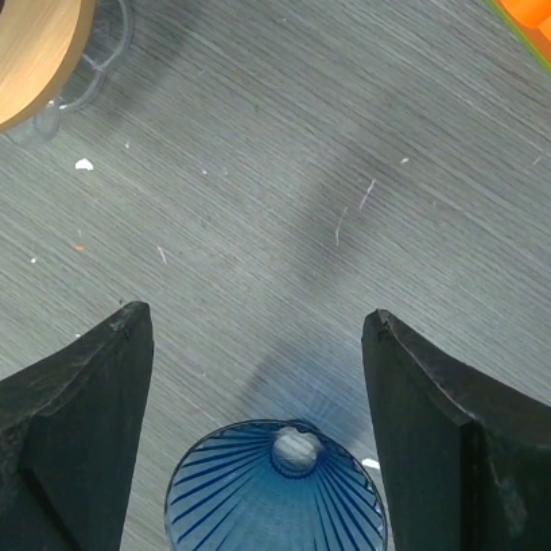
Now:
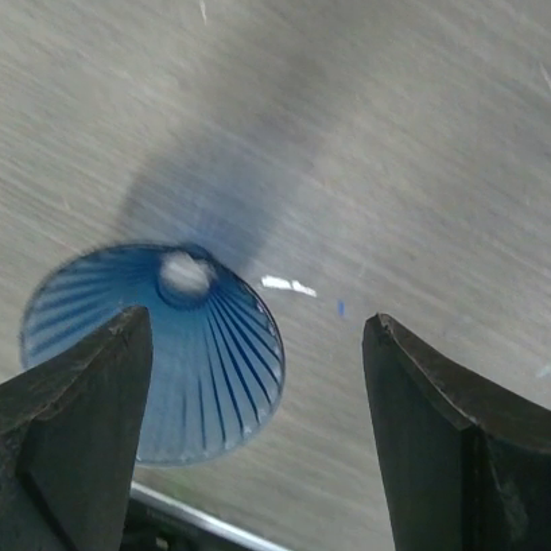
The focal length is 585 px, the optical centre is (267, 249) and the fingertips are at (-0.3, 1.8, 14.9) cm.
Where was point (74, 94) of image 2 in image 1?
[226, 288]
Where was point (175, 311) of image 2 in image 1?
[283, 480]
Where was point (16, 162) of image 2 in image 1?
[171, 335]
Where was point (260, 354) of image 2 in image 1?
[363, 531]
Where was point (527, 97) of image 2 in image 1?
out of view
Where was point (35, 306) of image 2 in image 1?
[174, 480]
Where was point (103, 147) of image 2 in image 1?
[241, 331]
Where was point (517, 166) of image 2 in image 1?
out of view
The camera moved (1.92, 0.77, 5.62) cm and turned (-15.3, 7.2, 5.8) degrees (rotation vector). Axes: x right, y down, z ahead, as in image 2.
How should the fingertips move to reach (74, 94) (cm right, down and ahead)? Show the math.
Same point in image 1: (226, 288)
Lens distortion: small
Corrected for the turn = (226, 288) rotated by (15.3, -7.2, -5.8) degrees = (146, 138)
Disparity in x = 146 - 74 = 72 px
Pixels from centre = 146 - 267 = -121 px
Depth = (focal length * move right - pixels from centre * move ahead) / disparity = (585 * 1.92 - (-121) * 5.62) / 72 = (1123.2 - (-680.02)) / 72 = 1803.22 / 72 = 25.0 cm
Right of the camera = (x - centre x) * depth / focal length = (74 - 267) * 25.0 / 585 = -8.2 cm
Down from the camera = (y - centre y) * depth / focal length = (94 - 249) * 25.0 / 585 = -6.6 cm
From the fingertips = (right, down, depth) - fingertips = (-8.2, -6.6, 25.0) - (-0.3, 1.8, 14.9) = (-7.9, -8.4, 10.1) cm
Between the fingers? no
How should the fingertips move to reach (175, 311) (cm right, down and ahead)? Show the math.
Same point in image 1: (283, 480)
Lens distortion: small
Corrected for the turn = (283, 480) rotated by (15.3, -7.2, -5.8) degrees = (225, 314)
Disparity in x = 225 - 175 = 50 px
Pixels from centre = 225 - 267 = -42 px
Depth = (focal length * move right - pixels from centre * move ahead) / disparity = (585 * 1.92 - (-42) * 5.62) / 50 = (1123.2 - (-236.04)) / 50 = 1359.24 / 50 = 27.2 cm
Right of the camera = (x - centre x) * depth / focal length = (175 - 267) * 27.2 / 585 = -4.3 cm
Down from the camera = (y - centre y) * depth / focal length = (311 - 249) * 27.2 / 585 = 2.9 cm
From the fingertips = (right, down, depth) - fingertips = (-4.3, 2.9, 27.2) - (-0.3, 1.8, 14.9) = (-4.0, 1.1, 12.3) cm
Between the fingers? no
